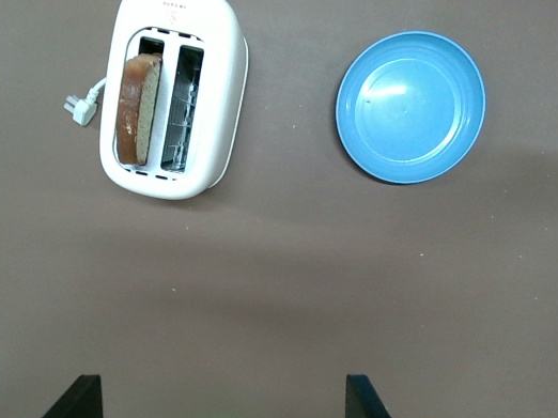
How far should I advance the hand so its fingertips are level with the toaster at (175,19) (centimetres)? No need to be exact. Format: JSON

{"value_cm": 27}

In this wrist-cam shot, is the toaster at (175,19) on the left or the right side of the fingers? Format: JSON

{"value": "left"}

